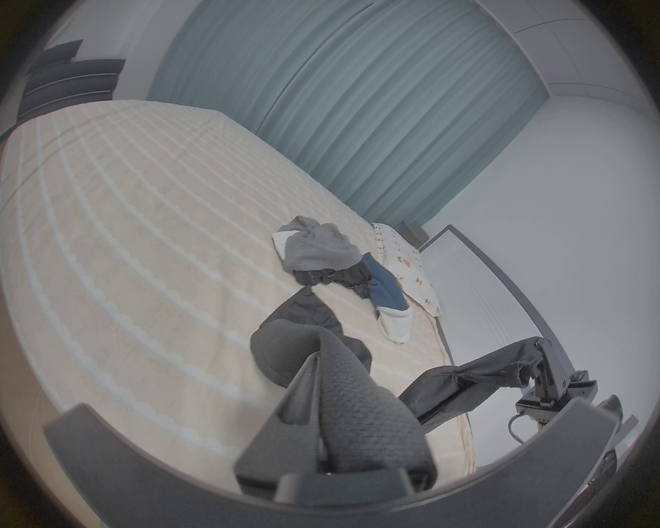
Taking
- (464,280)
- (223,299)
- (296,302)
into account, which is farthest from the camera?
(464,280)

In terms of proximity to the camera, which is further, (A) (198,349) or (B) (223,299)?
(B) (223,299)

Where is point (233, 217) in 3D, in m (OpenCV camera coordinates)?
(-0.239, -0.117, 0.408)

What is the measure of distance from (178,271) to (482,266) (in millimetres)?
1225

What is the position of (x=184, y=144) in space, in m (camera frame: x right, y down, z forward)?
(-0.509, -0.422, 0.448)

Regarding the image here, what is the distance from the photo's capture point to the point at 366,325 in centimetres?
48.0

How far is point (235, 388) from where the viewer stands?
0.196 meters

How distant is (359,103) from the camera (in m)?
1.073

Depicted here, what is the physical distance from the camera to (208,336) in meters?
0.218

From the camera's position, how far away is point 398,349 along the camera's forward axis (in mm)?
499

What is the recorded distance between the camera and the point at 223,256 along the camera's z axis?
12.60 inches

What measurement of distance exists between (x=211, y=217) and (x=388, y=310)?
0.523m

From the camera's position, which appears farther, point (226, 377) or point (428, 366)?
point (428, 366)

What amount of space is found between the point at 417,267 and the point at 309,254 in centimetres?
72.3

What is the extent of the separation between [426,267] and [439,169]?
89.3cm

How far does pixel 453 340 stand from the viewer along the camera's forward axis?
704mm

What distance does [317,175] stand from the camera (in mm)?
1427

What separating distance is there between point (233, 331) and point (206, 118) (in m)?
1.208

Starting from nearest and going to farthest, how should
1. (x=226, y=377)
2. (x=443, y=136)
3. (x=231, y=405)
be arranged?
1. (x=231, y=405)
2. (x=226, y=377)
3. (x=443, y=136)

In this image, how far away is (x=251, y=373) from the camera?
0.224 meters

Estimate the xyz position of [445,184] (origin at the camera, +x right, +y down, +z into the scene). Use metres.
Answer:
(1.051, -0.714, 1.356)

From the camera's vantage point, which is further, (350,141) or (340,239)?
(350,141)

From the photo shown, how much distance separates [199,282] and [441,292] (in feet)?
3.697
